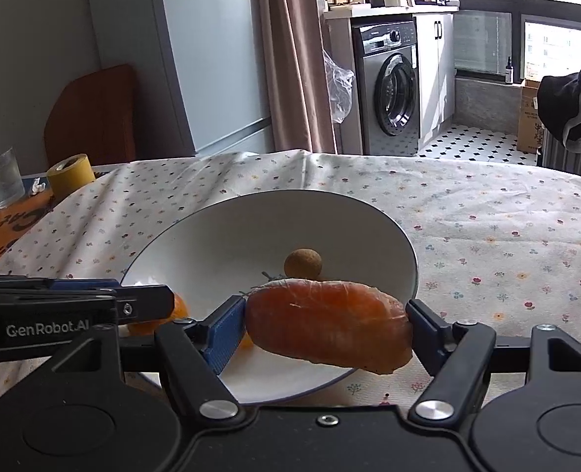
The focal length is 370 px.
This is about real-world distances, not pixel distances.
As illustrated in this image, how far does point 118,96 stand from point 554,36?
2.56 metres

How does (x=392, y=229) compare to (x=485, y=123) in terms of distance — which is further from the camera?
(x=485, y=123)

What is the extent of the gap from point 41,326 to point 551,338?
0.498 feet

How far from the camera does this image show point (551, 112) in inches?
31.81

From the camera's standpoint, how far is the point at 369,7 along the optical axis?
1.35 m

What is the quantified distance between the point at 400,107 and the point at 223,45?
3.660 feet

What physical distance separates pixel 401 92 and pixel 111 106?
1.40 m

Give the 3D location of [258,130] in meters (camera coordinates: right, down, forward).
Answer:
(-0.107, -0.344, 1.174)

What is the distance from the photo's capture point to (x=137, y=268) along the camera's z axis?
0.26 meters

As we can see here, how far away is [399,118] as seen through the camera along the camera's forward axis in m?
1.77

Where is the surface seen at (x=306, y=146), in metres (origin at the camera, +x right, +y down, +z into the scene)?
(0.052, -0.311, 1.249)

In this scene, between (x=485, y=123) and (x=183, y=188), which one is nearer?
(x=183, y=188)

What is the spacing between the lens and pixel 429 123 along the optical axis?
2.11 m

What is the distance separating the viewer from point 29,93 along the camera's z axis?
985 millimetres

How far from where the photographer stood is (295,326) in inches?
5.07

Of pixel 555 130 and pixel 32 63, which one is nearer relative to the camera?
pixel 555 130

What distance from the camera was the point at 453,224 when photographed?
0.30 metres
